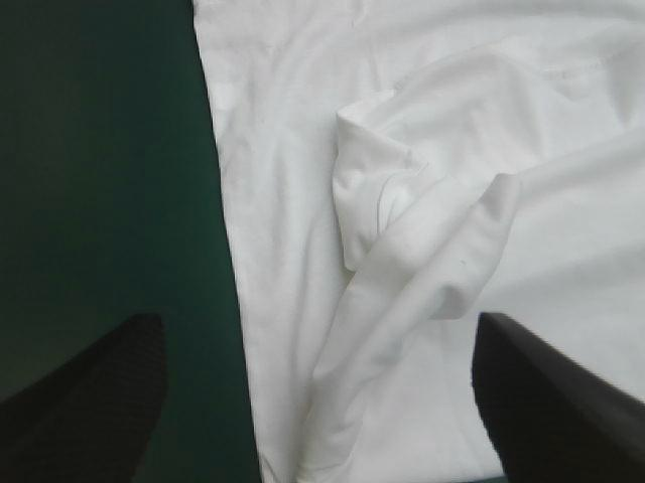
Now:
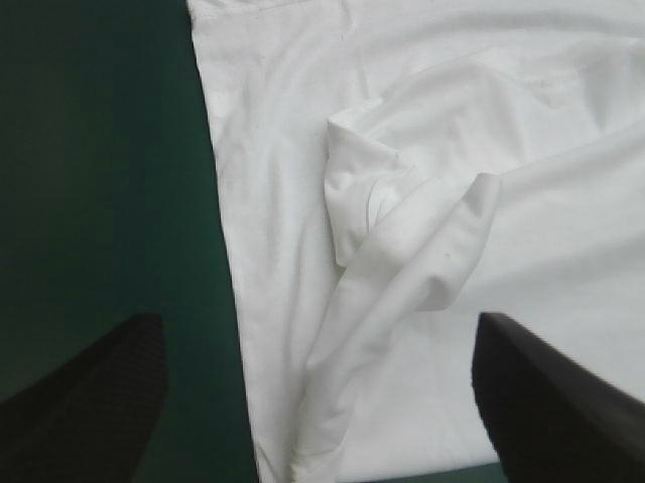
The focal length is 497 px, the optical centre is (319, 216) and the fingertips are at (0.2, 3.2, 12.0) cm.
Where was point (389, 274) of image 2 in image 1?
[401, 280]
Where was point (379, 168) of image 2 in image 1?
[391, 166]
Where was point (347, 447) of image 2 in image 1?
[355, 461]
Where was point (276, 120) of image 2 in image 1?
[283, 113]
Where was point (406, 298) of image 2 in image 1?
[419, 307]
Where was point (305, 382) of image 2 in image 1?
[312, 393]
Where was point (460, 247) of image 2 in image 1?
[476, 254]
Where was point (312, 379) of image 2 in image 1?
[320, 391]
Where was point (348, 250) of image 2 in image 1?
[357, 253]
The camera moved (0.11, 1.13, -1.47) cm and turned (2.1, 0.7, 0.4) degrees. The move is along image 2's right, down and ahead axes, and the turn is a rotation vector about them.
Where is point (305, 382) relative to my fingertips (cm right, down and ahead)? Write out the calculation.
In image 1: (312, 393)
Lens distortion: small
With the camera's turn undone = (312, 393) rotated by (-2.1, -0.7, -0.4) degrees = (307, 414)
Disparity in y = 414 − 382 = 32 px
Pixels from centre = 414 − 216 = 198 px
Depth = (focal length × move down − pixels from centre × move ahead) ÷ disparity = (497 × 1.13 − 198 × (-1.47)) ÷ 32 = (561.61 − (-291.06)) ÷ 32 = 852.67 ÷ 32 = 26.6 cm
Right of the camera = (x − centre x) × depth ÷ focal length = (305 − 319) × 26.6 ÷ 497 = -0.7 cm
Down from the camera = (y − centre y) × depth ÷ focal length = (382 − 216) × 26.6 ÷ 497 = 8.9 cm
Offset = (right, down, depth) − fingertips = (-0.7, 8.9, 26.6) − (0.2, 3.2, 12.0) = (-0.9, 5.7, 14.6) cm
Between the fingers? no
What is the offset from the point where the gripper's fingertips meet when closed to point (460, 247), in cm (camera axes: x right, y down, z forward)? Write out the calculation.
In image 1: (476, 254)
Lens distortion: small
With the camera's turn undone = (476, 254) rotated by (-2.1, -0.7, -0.4) degrees = (470, 271)
Disparity in y = 271 − 247 = 24 px
Pixels from centre = 271 − 216 = 55 px
Depth = (focal length × move down − pixels from centre × move ahead) ÷ disparity = (497 × 1.13 − 55 × (-1.47)) ÷ 24 = (561.61 − (-80.85)) ÷ 24 = 642.46 ÷ 24 = 26.8 cm
Right of the camera = (x − centre x) × depth ÷ focal length = (460 − 319) × 26.8 ÷ 497 = 7.6 cm
Down from the camera = (y − centre y) × depth ÷ focal length = (247 − 216) × 26.8 ÷ 497 = 1.7 cm
Offset = (right, down, depth) − fingertips = (7.6, 1.7, 26.8) − (0.2, 3.2, 12.0) = (7.4, -1.5, 14.8) cm
Between the fingers? no
